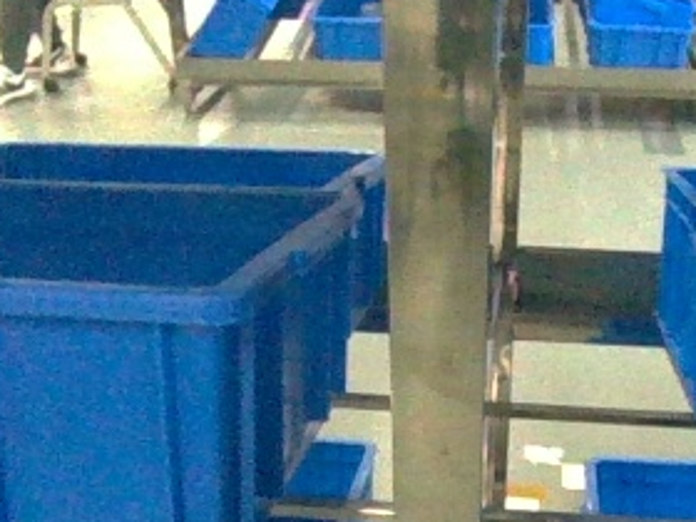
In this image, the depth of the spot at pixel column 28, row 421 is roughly 529 millimetres.
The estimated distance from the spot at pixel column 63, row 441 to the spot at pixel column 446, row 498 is 221 millimetres.
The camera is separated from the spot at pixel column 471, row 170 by 354 millimetres.
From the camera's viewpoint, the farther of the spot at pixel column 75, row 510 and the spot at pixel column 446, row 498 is the spot at pixel column 75, row 510.
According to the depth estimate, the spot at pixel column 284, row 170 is 1050 millimetres from the camera.
